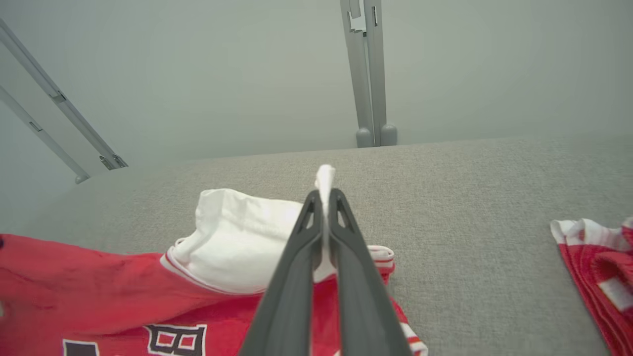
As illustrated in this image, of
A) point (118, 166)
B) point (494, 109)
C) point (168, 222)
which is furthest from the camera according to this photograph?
point (118, 166)

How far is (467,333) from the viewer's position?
0.525 feet

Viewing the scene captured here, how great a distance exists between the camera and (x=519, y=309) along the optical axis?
0.16 metres

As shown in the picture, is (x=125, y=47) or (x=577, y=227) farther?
(x=125, y=47)

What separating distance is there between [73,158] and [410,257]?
1.15m

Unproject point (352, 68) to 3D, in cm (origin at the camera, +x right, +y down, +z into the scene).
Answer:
(8.1, -24.5, 55.3)

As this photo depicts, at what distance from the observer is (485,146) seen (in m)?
0.32

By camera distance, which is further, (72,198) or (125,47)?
(125,47)

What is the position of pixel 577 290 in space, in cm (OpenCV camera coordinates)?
(18.2, 8.0, 16.2)

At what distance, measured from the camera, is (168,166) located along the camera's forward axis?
466 millimetres

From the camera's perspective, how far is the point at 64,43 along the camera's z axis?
0.66 metres

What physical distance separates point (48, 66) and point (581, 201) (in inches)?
49.73

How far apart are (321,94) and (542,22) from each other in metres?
0.44

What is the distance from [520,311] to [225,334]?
21.1cm

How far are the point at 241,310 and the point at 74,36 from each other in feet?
2.97

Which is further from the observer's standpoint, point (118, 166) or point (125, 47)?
point (118, 166)

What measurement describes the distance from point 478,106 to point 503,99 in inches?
1.83

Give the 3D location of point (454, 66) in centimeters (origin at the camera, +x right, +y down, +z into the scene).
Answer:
(28.6, -23.2, 50.6)

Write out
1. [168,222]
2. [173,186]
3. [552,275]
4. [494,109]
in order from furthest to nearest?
[494,109]
[173,186]
[168,222]
[552,275]

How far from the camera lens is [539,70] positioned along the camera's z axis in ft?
1.54

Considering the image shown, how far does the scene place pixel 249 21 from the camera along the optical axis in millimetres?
532

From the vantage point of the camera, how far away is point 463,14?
0.45 metres

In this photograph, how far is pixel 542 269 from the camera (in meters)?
0.18
